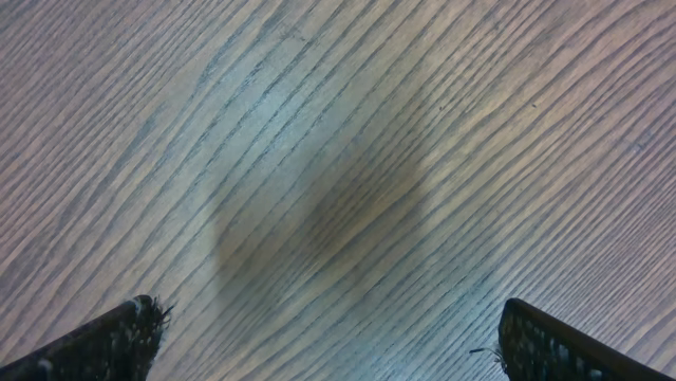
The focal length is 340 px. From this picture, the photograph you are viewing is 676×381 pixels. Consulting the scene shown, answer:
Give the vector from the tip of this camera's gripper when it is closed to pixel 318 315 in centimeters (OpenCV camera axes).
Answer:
(-0.9, 3.6, 9.7)

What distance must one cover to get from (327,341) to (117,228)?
13.1 cm

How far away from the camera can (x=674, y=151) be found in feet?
0.632

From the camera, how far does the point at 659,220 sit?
0.641 ft

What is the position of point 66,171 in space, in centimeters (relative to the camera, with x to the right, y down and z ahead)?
(-14.4, -0.9, 18.1)

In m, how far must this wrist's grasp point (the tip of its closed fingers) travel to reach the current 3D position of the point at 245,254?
0.105

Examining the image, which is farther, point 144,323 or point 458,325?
point 458,325

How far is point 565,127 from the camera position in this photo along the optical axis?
18.9 centimetres

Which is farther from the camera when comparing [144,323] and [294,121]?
[294,121]

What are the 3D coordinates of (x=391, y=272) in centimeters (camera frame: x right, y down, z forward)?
(3.1, 4.7, 19.2)

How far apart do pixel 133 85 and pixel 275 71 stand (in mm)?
75

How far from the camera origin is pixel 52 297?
0.186m

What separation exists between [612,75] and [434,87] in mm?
100

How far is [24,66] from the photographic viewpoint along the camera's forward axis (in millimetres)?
177

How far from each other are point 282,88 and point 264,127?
0.023m

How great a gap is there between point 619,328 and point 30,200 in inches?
13.36

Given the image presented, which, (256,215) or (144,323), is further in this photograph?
(256,215)

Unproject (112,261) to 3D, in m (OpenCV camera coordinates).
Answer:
(-0.122, 0.040, 0.186)

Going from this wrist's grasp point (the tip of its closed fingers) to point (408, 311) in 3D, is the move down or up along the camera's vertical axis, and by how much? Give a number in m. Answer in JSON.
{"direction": "down", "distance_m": 0.034}

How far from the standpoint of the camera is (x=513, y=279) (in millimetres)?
195

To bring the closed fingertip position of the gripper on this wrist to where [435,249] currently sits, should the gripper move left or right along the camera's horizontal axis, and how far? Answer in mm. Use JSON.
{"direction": "right", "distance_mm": 57}

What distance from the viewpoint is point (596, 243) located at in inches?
7.68

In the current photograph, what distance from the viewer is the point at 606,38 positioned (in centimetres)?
18.7

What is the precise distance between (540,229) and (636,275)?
0.065 metres

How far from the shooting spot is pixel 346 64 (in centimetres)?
18.3
